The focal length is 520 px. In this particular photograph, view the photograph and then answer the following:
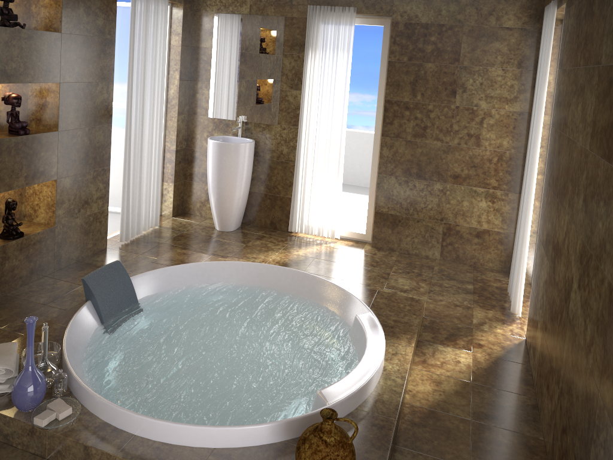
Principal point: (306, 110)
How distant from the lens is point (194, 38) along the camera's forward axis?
17.7ft

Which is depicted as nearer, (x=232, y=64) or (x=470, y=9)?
(x=470, y=9)

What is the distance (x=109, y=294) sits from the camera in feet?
10.4

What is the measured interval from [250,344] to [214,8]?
3409 millimetres

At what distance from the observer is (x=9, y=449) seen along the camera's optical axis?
2170 millimetres

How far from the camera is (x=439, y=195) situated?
15.5 ft

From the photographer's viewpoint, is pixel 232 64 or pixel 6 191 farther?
pixel 232 64

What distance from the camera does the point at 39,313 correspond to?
3.28 m

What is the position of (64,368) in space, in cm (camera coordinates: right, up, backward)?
(-115, -123, -247)

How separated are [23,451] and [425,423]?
180 centimetres

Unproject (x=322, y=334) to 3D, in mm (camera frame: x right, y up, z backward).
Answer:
(96, -1354, -3135)

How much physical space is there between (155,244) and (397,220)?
221 cm

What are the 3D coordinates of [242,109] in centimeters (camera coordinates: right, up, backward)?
(-66, 1, -527)

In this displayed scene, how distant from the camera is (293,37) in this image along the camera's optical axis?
506cm

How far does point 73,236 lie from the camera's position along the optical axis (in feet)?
13.3

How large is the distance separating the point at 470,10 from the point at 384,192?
183 cm

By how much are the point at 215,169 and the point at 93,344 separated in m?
2.24

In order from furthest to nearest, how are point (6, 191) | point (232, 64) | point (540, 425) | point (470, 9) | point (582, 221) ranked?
point (232, 64) → point (470, 9) → point (6, 191) → point (540, 425) → point (582, 221)

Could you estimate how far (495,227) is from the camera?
180 inches

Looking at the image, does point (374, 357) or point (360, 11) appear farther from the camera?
point (360, 11)

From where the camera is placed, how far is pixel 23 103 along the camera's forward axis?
382cm

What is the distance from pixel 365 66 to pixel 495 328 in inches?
675

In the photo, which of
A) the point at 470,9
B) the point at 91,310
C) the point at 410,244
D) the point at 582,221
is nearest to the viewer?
the point at 582,221
